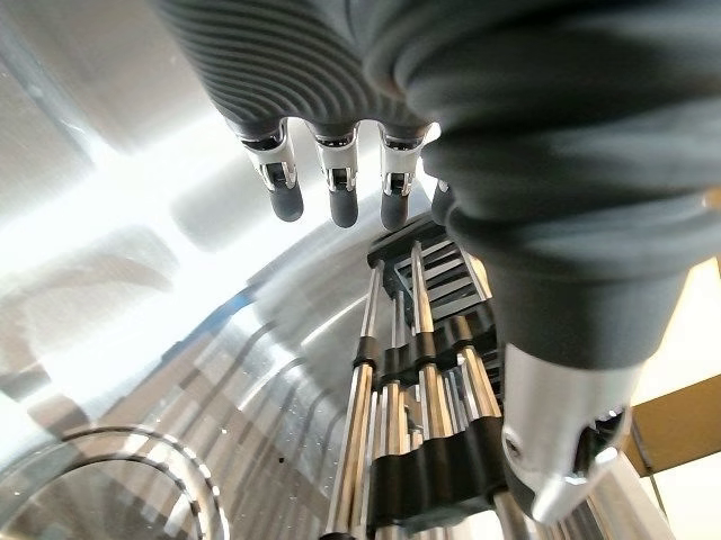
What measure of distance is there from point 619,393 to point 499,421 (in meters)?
0.057

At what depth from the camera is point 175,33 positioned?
2.86 inches

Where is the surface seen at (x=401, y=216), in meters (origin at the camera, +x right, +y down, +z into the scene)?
(0.019, -0.042, 0.195)

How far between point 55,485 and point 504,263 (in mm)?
260

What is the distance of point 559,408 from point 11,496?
25.7 cm

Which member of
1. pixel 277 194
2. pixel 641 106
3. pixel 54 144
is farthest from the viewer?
pixel 54 144

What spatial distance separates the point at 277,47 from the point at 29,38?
32.1 cm

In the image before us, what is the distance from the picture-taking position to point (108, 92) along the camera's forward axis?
0.918 feet

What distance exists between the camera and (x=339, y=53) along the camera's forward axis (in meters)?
0.072

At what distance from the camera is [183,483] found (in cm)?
24.5

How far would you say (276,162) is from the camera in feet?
0.488

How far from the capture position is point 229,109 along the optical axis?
0.324 ft

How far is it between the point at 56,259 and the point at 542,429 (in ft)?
0.997

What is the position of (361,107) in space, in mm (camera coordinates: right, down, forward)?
(-2, -48, 92)

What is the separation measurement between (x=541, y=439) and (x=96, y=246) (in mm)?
312

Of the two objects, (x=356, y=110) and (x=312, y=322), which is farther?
(x=312, y=322)

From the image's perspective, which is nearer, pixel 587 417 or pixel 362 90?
pixel 587 417

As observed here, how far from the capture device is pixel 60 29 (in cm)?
25.8

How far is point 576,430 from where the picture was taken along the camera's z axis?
0.220 ft

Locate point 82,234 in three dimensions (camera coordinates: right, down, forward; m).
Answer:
(-0.209, -0.042, 0.259)

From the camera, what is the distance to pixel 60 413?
0.210 meters

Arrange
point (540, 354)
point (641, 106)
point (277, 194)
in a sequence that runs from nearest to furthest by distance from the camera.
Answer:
point (641, 106)
point (540, 354)
point (277, 194)

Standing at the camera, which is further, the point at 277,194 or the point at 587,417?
the point at 277,194
